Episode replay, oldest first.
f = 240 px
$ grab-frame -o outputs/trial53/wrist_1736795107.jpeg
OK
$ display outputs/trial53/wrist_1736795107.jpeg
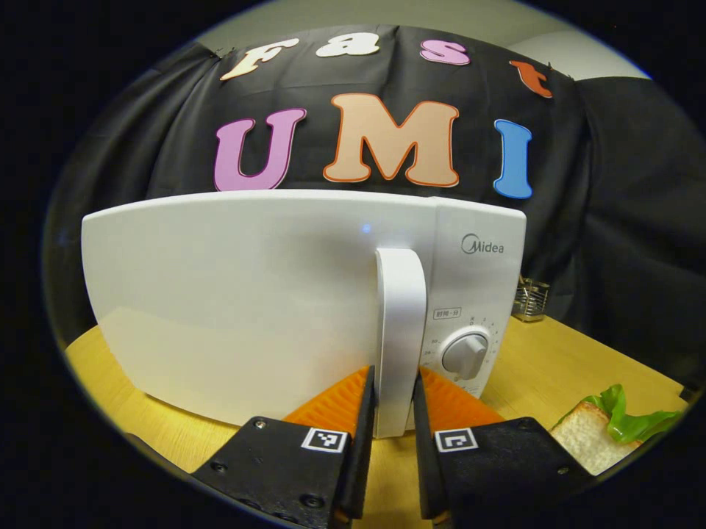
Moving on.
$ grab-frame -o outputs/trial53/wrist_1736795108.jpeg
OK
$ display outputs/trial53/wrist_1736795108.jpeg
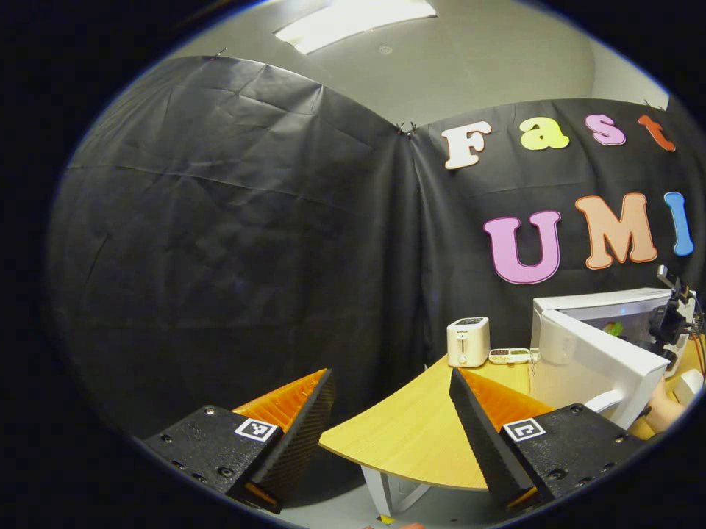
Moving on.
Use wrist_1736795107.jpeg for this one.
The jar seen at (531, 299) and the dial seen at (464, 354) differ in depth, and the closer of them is the dial.
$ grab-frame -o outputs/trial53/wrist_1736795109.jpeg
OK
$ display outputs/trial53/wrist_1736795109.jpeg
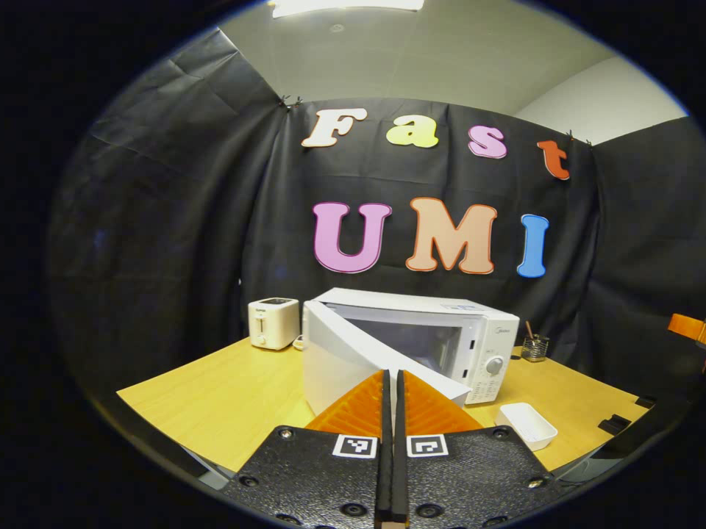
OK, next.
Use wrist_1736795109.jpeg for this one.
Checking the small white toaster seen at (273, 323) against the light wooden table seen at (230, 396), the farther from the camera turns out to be the small white toaster.
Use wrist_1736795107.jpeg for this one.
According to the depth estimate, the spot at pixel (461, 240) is 12.4 centimeters from the camera.
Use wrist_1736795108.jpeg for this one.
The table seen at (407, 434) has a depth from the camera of 32.1 centimeters.
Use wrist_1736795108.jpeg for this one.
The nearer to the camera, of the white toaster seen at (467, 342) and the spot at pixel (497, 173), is the white toaster seen at (467, 342).
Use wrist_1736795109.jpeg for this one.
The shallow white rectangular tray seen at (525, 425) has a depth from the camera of 21.1 centimeters.
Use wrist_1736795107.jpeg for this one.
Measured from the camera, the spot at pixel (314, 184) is 55.8 centimeters away.
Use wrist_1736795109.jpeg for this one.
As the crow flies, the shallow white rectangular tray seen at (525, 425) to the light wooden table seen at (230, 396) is 55.6 centimeters.
